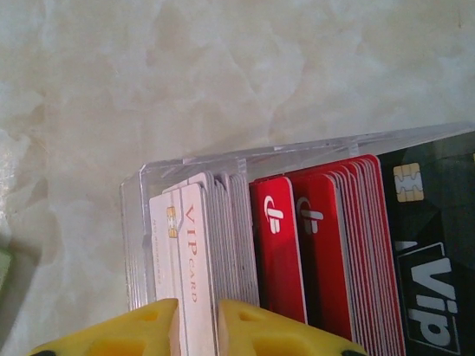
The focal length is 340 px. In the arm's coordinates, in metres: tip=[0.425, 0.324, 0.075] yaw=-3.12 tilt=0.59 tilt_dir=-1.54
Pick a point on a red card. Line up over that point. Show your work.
Red card: pixel (279, 262)
Where the gripper would land: (199, 311)
Gap right in the image ≈ 0.021 m
Gap up in the image ≈ 0.015 m
Image right, in the arm's axes = (cos(yaw), sin(yaw)) = (cos(-3.12), sin(-3.12)) = (-1.000, -0.022)
Image up, in the arm's axes = (-sin(yaw), cos(yaw)) = (0.022, -1.000)
Move = gap right × image right + gap up × image up = 0.021 × (-1.000, -0.022) + 0.015 × (0.022, -1.000) = (-0.021, -0.015) m
Target = tip + move = (0.425, 0.324) + (-0.021, -0.015) = (0.404, 0.309) m
Distance to move = √((-0.021)² + (-0.015)²) = 0.026 m
Lined up before the move (within 0.02 m)? 0.026 ≥ 0.02, so no
